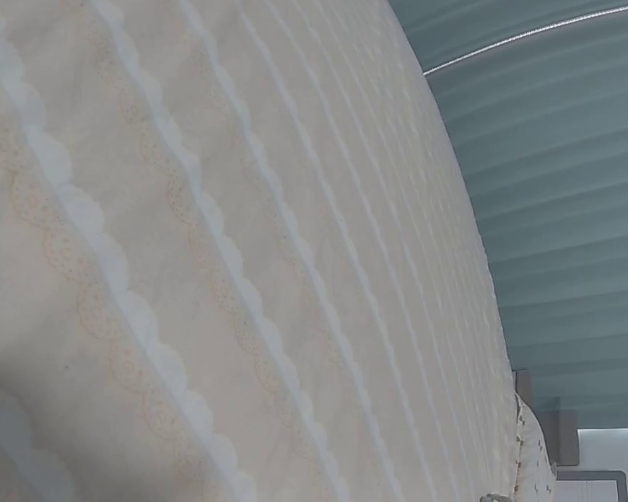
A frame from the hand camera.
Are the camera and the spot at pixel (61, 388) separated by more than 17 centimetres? No.
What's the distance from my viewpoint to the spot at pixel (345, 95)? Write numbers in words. Forty-seven centimetres.
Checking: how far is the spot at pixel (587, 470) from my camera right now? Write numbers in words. One hundred twenty-six centimetres.
